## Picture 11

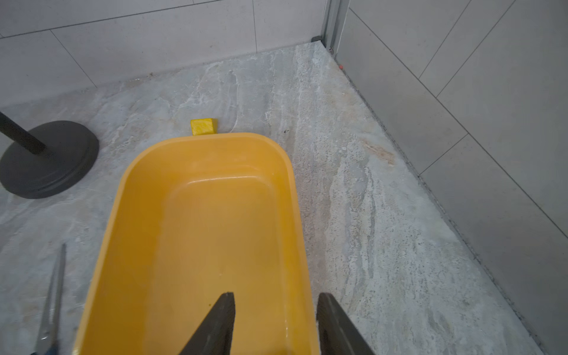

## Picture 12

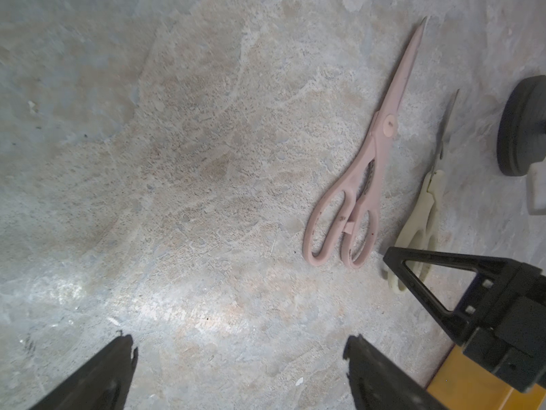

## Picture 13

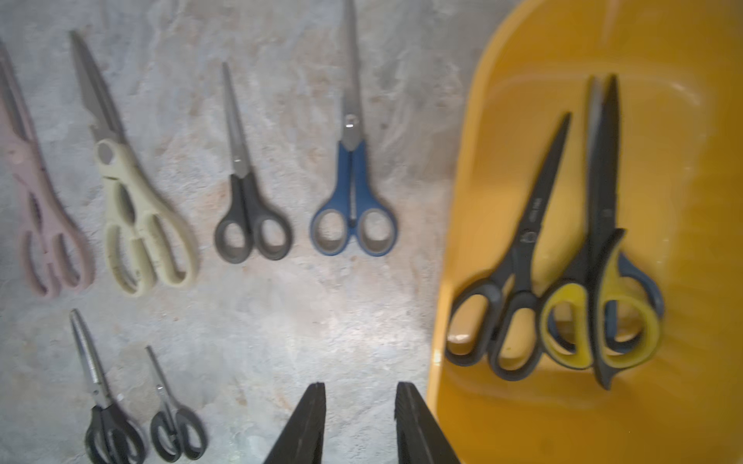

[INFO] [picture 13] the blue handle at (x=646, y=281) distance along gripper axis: 84 millimeters
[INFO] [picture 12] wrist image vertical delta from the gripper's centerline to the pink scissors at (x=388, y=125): 65 millimeters up
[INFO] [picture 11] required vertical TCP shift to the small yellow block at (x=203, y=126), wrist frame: 29 millimeters up
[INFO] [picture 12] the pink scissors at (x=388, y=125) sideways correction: 120 millimeters to the right
